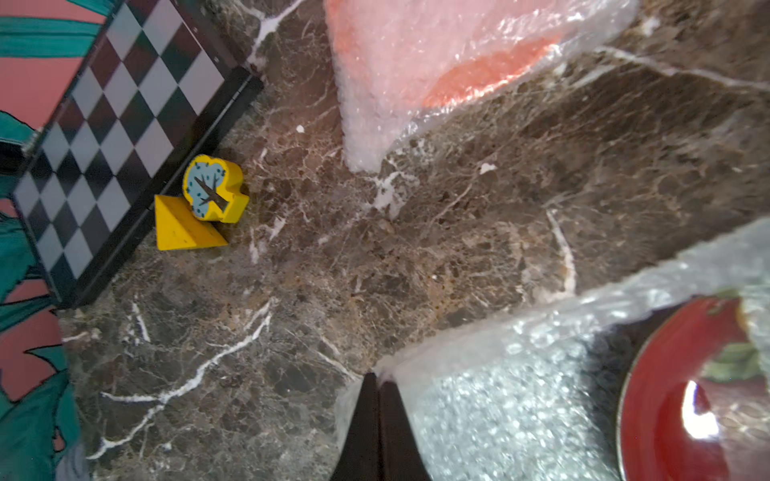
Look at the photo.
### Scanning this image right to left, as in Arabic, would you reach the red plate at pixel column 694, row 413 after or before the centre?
before

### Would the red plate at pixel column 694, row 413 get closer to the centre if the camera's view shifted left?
no

